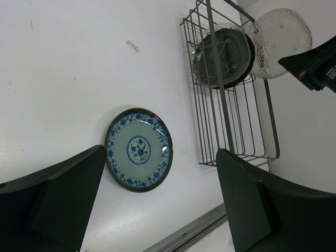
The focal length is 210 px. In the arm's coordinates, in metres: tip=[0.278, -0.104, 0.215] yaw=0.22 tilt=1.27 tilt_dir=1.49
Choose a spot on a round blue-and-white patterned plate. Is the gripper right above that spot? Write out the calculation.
Round blue-and-white patterned plate: pixel (139, 149)
Where the gripper would land: (66, 166)
Offset right in the image ≈ 0.122 m
Offset up in the image ≈ 0.038 m
Image right, in the arm's axes = (cos(yaw), sin(yaw)) = (cos(0.22), sin(0.22)) = (0.976, 0.218)
Image up, in the arm's axes = (-sin(yaw), cos(yaw)) = (-0.218, 0.976)
Move = offset right × image right + offset up × image up = 0.122 × (0.976, 0.218) + 0.038 × (-0.218, 0.976) = (0.111, 0.064) m
Goal = tip + move = (0.278, -0.104) + (0.111, 0.064) = (0.389, -0.040) m
Length of the move = √(0.111² + 0.064²) = 0.128 m
Lined up (within 0.02 m)? 0.128 ≥ 0.02, so no
